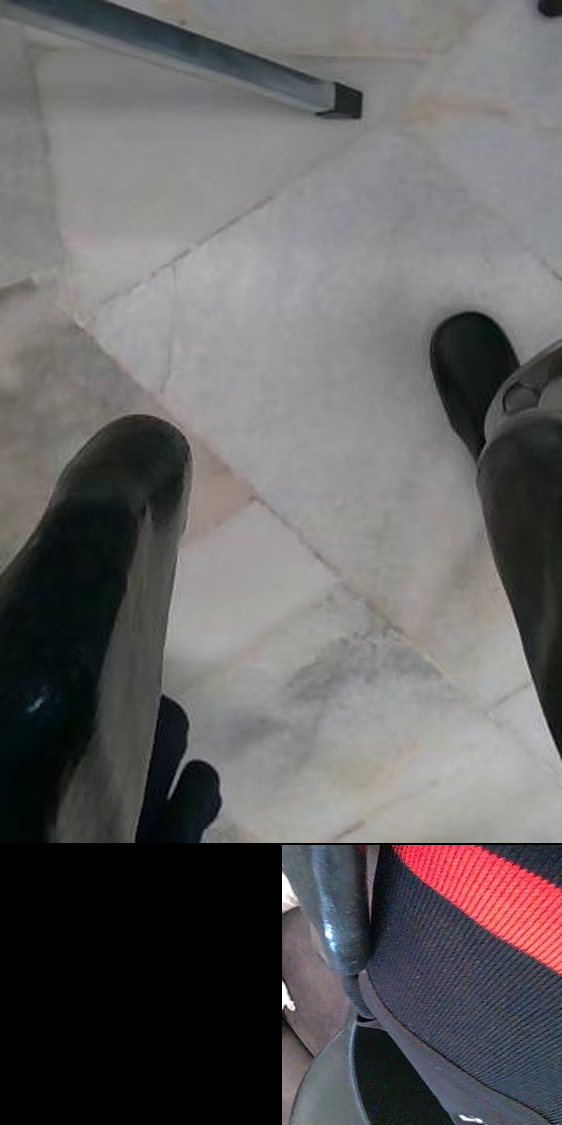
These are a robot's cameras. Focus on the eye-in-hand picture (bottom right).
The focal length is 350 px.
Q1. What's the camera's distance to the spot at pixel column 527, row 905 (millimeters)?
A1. 62 mm

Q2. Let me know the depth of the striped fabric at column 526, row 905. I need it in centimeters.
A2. 6.2 cm

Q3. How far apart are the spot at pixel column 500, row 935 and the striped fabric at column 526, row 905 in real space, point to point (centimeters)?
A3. 0.7 cm

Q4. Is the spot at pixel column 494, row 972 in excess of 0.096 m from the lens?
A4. no

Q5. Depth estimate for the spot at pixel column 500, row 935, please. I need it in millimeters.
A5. 66 mm

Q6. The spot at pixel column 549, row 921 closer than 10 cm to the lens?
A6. yes

